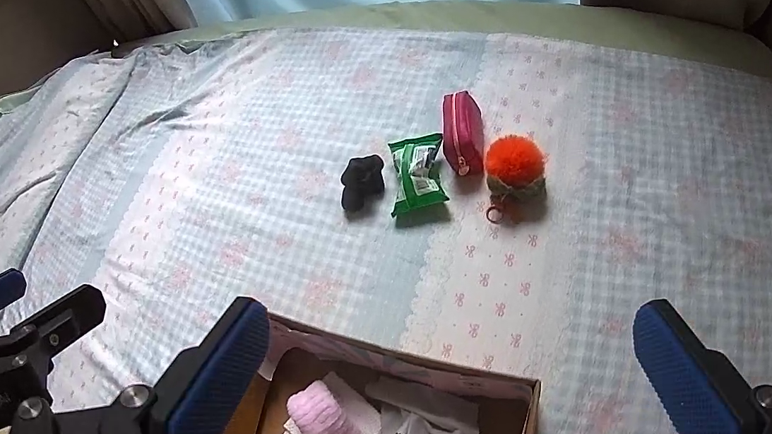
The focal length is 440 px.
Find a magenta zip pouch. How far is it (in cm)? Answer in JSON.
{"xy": [460, 109], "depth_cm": 55.9}
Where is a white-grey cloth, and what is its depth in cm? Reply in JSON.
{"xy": [437, 422], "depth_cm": 37.5}
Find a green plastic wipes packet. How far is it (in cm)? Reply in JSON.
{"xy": [413, 157], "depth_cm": 56.2}
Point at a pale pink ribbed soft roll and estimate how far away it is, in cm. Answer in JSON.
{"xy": [323, 422], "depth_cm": 37.3}
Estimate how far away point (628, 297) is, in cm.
44.2
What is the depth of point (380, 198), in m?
0.582
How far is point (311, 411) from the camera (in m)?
0.377
